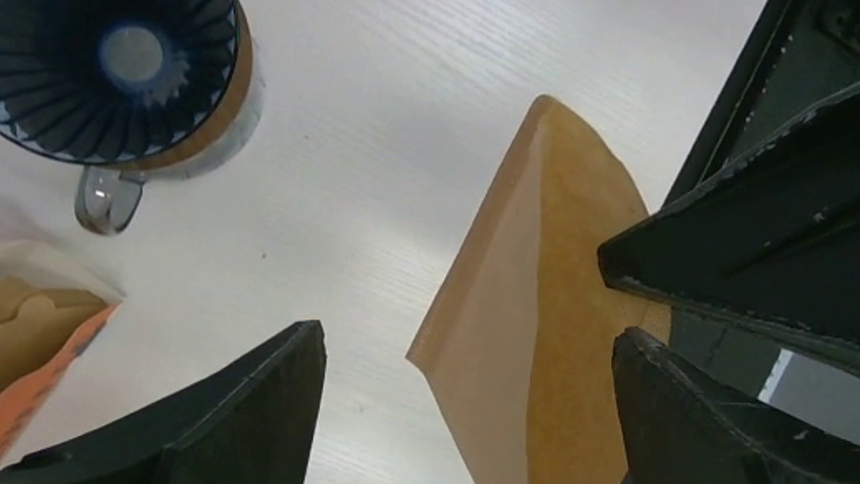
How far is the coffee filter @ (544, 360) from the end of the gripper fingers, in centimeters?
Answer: 3.3
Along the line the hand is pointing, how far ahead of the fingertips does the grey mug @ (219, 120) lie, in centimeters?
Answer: 13.4
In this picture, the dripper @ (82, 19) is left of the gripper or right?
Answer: left
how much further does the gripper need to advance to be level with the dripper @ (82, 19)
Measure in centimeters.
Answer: 16.5
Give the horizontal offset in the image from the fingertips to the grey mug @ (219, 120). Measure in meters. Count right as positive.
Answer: -0.102
